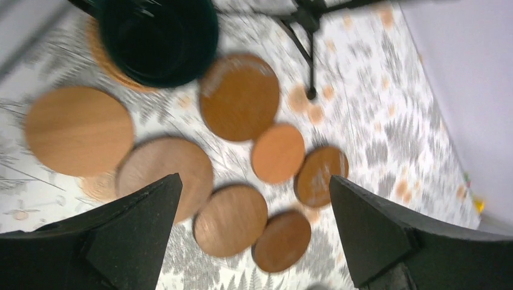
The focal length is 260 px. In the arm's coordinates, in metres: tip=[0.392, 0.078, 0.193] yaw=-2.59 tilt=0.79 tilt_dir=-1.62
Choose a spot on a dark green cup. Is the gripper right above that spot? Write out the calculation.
Dark green cup: at (159, 33)
Where the gripper would land: (178, 130)
Gap right in the picture ≈ -0.014 m
Gap up in the picture ≈ 0.103 m
Picture right, in the arm's axes = (cos(yaw), sin(yaw)) = (cos(-2.59), sin(-2.59)) = (-0.852, -0.524)
Picture up, in the arm's axes = (-sin(yaw), cos(yaw)) = (0.524, -0.852)
Move = gap right × picture right + gap up × picture up = -0.014 × (-0.852, -0.524) + 0.103 × (0.524, -0.852) = (0.066, -0.080) m
Target = tip + move = (0.392, 0.078) + (0.066, -0.080) = (0.458, -0.002) m
Distance to move = √(0.066² + (-0.080)²) = 0.104 m
Lined up (within 0.02 m)? 0.104 ≥ 0.02, so no
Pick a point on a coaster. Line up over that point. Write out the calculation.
Coaster: at (79, 127)
Where the gripper would land: (178, 130)
Gap right in the picture ≈ -0.096 m
Gap up in the picture ≈ 0.012 m
Picture right, in the arm's axes = (cos(yaw), sin(yaw)) = (cos(-2.59), sin(-2.59)) = (-0.852, -0.524)
Picture up, in the arm's axes = (-sin(yaw), cos(yaw)) = (0.524, -0.852)
Move = gap right × picture right + gap up × picture up = -0.096 × (-0.852, -0.524) + 0.012 × (0.524, -0.852) = (0.088, 0.040) m
Target = tip + move = (0.392, 0.078) + (0.088, 0.040) = (0.480, 0.118) m
Distance to move = √(0.088² + 0.040²) = 0.097 m
Lined up before the move (within 0.02 m)? 0.097 ≥ 0.02, so no
